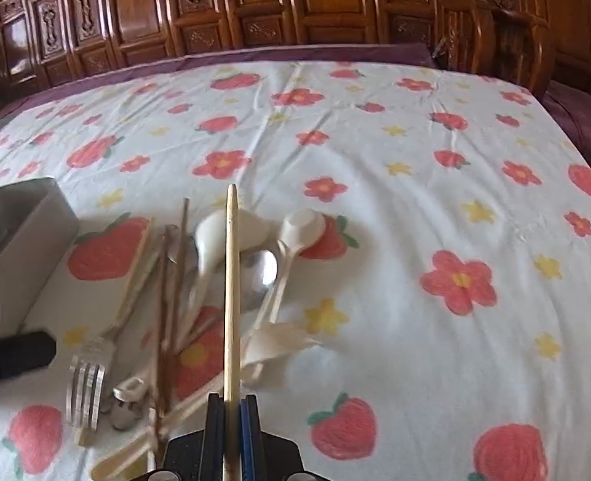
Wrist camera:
Question: Compute the depth of point (x=25, y=257) in camera coordinates.
[A] 17.6 in
[B] 9.6 in
Answer: [B] 9.6 in

Question: Check which of the pale wooden chopstick seen at (x=230, y=292) and point (x=330, y=369) is farther from the camera.
[A] point (x=330, y=369)
[B] the pale wooden chopstick seen at (x=230, y=292)
Answer: [A] point (x=330, y=369)

Question: Tell me how far it is between the pale wooden chopstick seen at (x=230, y=292) and point (x=25, y=257).
[A] 8.2 in
[B] 16.6 in
[C] 4.0 in
[D] 33.6 in
Answer: [A] 8.2 in

